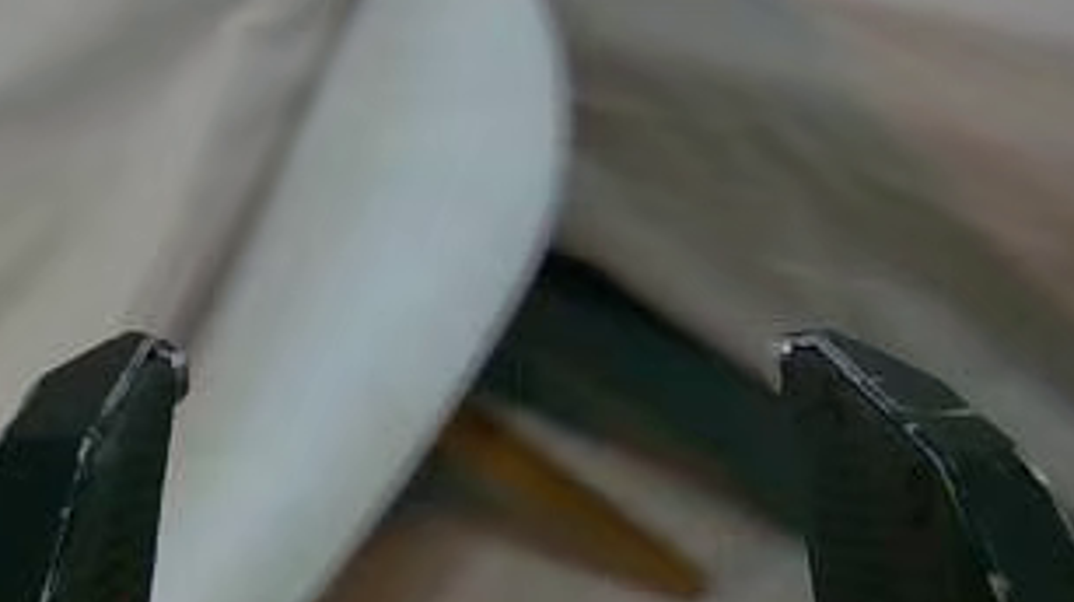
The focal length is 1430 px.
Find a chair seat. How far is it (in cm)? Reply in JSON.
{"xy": [383, 236], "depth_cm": 42.2}
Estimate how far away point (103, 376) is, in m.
0.099
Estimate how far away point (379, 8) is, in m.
0.441
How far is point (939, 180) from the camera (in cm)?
41.7
